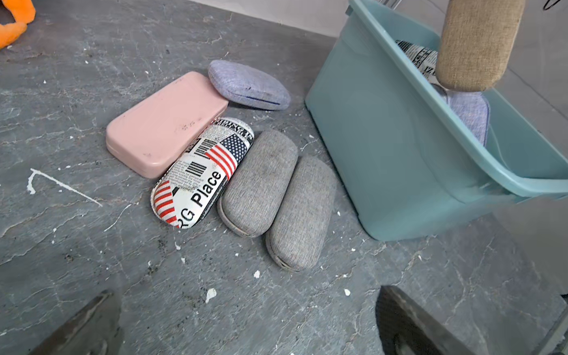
How far is the surface at (505, 296) from where the picture was taken in inches? Roughly is fine.
Answer:
About 19 inches.
Could you estimate how far the surface at (251, 310) is from the camera in inches? Roughly is fine.
Answer:
About 10 inches.
distance from camera to the surface at (43, 332) in inches? Roughly is fine.
Answer:
About 7 inches.
How big is the depth gap between the surface at (465, 253) and the surface at (345, 155) in inches? Roughly is fine.
Answer:
About 3 inches.
